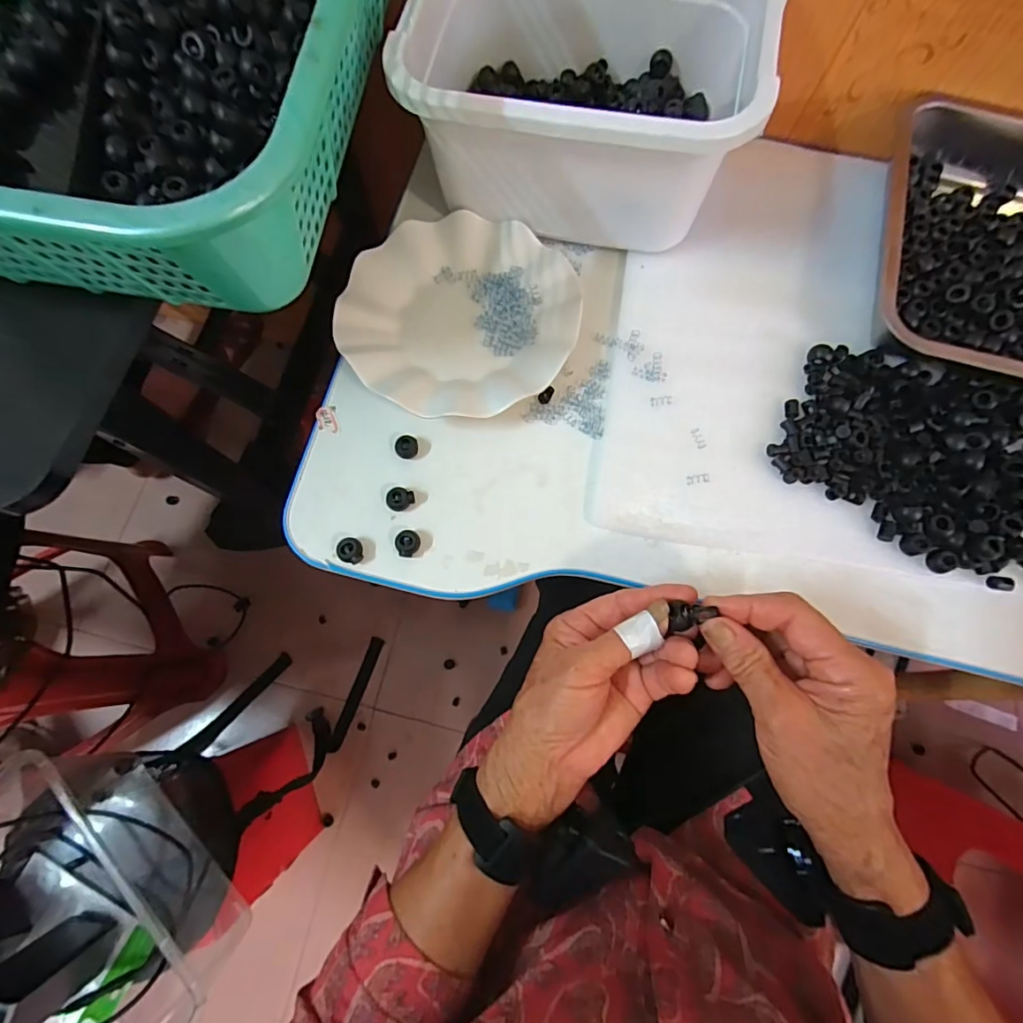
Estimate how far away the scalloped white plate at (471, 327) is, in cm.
39.1
